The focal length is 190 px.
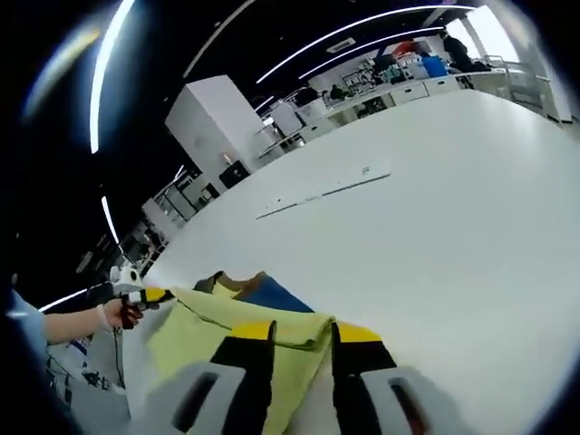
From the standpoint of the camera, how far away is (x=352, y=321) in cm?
12.8

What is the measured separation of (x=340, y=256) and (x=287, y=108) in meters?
2.27

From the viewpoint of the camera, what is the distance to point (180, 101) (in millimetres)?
1995

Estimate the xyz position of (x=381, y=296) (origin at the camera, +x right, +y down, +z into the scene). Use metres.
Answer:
(0.062, 0.050, 0.130)

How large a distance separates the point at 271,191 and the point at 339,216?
1.080ft

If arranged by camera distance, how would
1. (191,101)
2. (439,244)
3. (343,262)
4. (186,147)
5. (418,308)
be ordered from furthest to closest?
(186,147) → (191,101) → (343,262) → (439,244) → (418,308)

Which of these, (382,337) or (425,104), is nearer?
(382,337)

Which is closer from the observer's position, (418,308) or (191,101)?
(418,308)

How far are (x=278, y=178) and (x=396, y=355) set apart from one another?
0.59 meters

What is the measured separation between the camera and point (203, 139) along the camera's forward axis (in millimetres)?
2396

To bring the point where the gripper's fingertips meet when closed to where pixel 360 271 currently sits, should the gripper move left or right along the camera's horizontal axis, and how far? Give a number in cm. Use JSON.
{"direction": "right", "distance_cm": 4.1}

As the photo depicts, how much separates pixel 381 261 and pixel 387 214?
0.211ft

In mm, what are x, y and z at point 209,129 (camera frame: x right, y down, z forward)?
(-1308, -1477, 2260)

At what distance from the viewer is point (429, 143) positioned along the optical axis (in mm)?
247

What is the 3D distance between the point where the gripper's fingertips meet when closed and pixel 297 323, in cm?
2.3

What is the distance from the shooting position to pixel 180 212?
17.203ft

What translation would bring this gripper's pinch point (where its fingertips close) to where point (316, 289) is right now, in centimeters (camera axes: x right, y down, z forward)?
(0.4, -0.1, 4.5)

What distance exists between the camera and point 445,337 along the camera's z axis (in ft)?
0.25

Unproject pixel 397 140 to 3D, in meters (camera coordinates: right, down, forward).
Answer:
(0.198, -0.184, 0.323)

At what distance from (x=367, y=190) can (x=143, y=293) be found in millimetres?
447

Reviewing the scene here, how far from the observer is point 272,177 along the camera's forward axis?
0.69 metres

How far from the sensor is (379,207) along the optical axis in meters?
0.21

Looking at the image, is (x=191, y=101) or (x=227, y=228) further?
(x=191, y=101)

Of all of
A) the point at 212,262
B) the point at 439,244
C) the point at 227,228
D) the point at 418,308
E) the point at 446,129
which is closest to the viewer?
the point at 418,308

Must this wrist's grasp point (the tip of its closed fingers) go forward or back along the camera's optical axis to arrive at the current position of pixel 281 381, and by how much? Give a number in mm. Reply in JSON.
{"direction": "back", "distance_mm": 21}

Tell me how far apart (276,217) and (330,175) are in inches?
5.36

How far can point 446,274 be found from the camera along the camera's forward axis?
10.7 centimetres
